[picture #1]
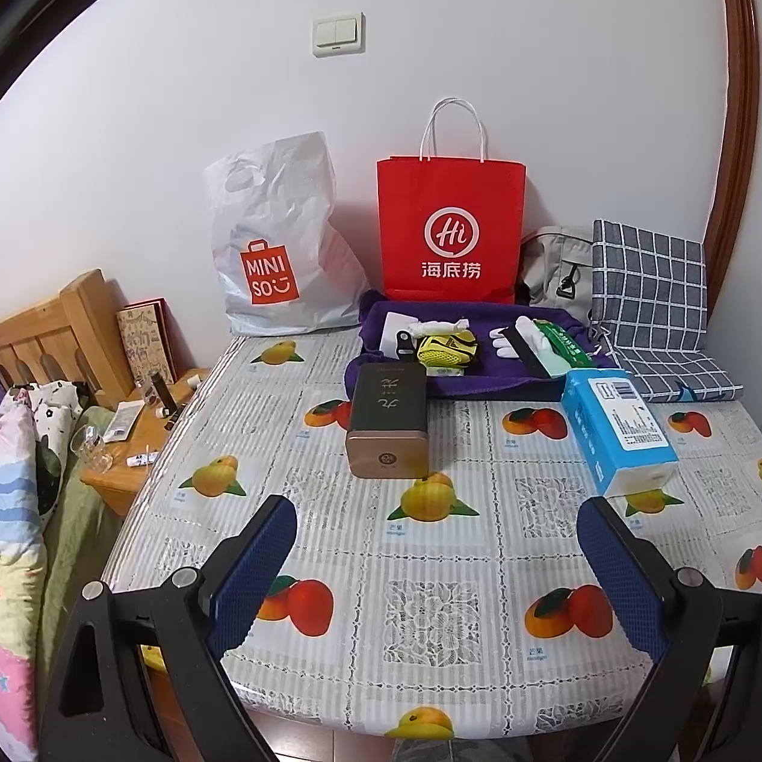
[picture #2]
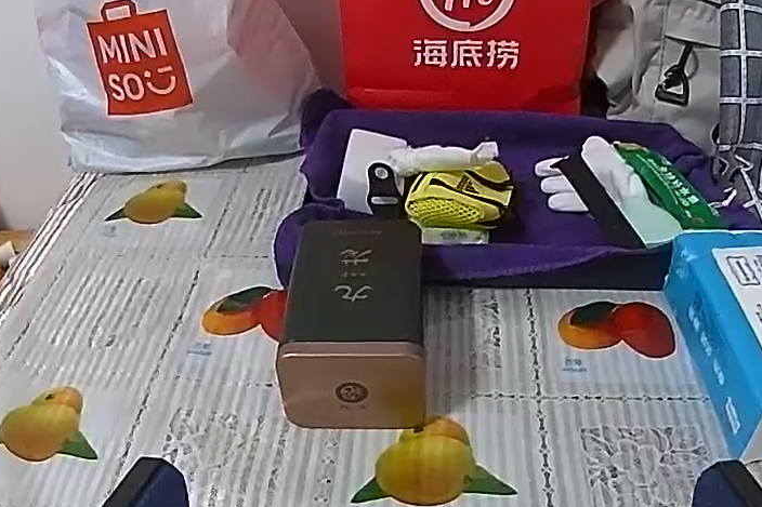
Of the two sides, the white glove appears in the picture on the right.
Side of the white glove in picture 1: right.
